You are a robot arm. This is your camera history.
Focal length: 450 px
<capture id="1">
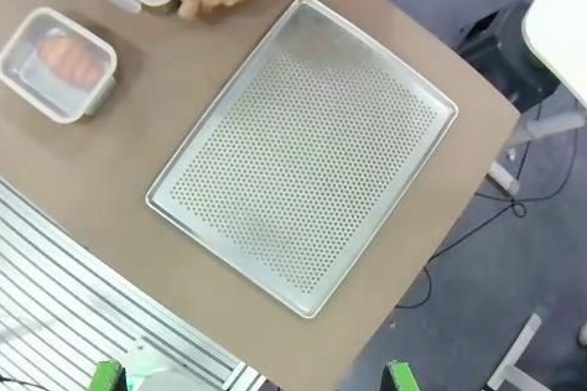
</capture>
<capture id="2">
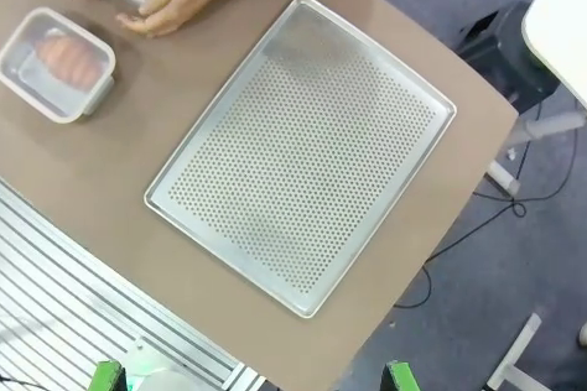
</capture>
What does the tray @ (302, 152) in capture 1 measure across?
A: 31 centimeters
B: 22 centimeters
A

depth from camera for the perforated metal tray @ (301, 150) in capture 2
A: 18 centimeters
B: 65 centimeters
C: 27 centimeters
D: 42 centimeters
B

